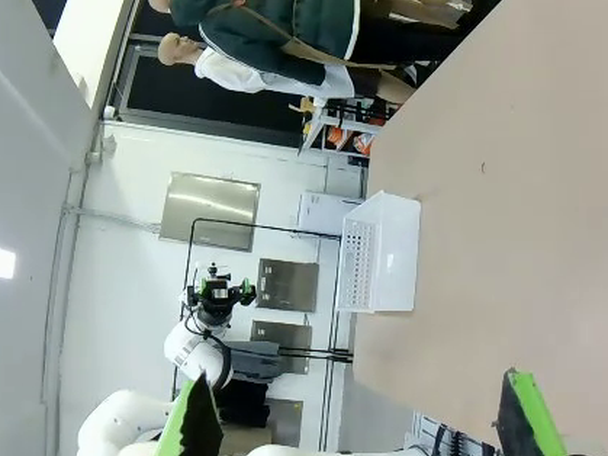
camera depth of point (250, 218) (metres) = 4.2
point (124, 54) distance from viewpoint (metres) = 4.2
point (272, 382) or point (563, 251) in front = point (563, 251)
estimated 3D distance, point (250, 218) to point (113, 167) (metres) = 1.2
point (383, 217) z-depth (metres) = 0.9
